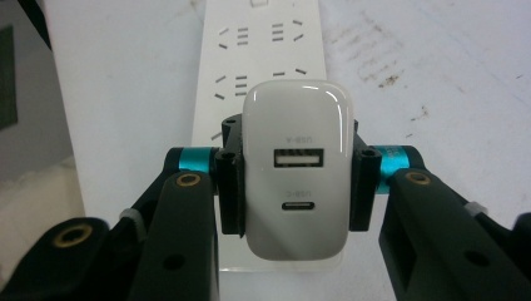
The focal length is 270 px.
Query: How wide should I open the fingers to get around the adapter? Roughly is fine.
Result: Approximately 3 cm
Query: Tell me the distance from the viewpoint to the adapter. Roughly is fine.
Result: Approximately 9 cm
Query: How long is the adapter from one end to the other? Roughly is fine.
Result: Approximately 6 cm
